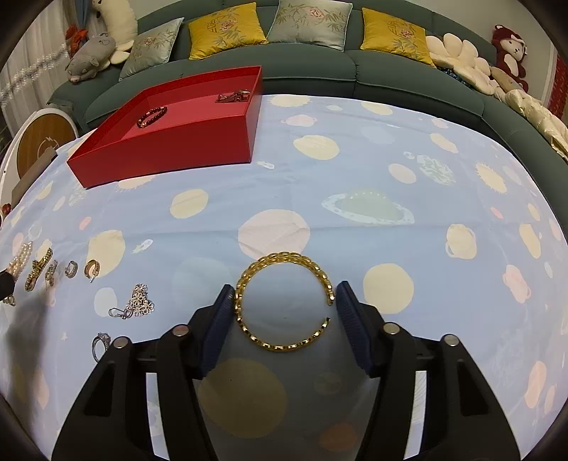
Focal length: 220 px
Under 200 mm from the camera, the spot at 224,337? Yep.
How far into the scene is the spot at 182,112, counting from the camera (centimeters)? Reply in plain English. From the lens, the spot at 182,112 is about 29.7 cm away.
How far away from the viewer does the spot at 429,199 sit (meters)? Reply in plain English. From the viewpoint of this photo, the spot at 429,199 is 0.165 m away.
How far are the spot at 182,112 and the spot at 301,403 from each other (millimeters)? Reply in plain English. A string stretched from the spot at 182,112 to the spot at 301,403 would measure 397 mm.
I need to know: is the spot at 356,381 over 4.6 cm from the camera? Yep.
